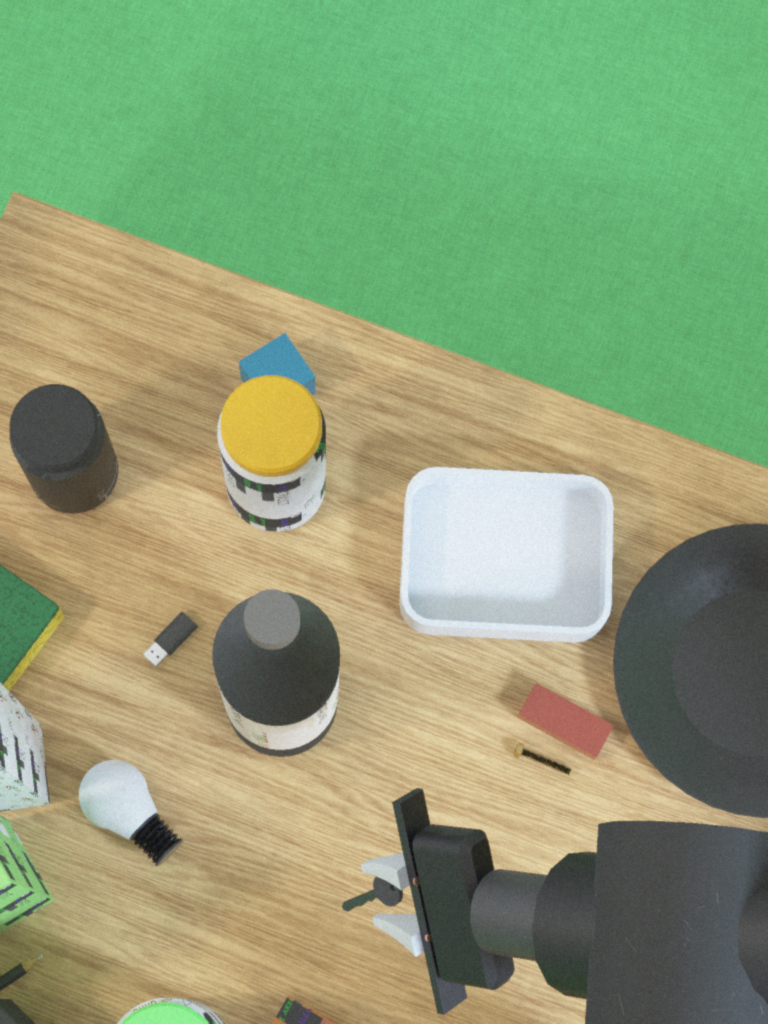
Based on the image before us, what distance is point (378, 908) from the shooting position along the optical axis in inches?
51.90

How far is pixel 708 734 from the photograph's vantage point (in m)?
1.350

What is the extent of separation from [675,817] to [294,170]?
3.284ft

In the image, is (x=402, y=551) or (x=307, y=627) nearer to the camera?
(x=307, y=627)

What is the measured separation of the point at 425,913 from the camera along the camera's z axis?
43.26 inches

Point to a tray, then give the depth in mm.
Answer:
[506,554], 1377 mm

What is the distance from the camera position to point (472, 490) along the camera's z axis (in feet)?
4.554

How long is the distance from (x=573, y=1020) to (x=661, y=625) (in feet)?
0.894

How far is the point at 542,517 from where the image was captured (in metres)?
1.385

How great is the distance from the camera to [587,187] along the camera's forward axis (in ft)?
6.931

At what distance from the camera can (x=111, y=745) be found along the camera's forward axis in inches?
52.72

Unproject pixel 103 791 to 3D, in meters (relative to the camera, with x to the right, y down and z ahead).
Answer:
(-0.183, 0.182, 1.287)

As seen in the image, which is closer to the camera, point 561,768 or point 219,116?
point 561,768

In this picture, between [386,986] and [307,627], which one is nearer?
[307,627]

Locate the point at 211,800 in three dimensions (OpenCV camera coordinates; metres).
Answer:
(-0.117, 0.195, 1.332)

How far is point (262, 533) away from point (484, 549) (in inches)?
6.12

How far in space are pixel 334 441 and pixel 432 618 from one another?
14.5 centimetres

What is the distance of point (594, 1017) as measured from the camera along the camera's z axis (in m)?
0.966
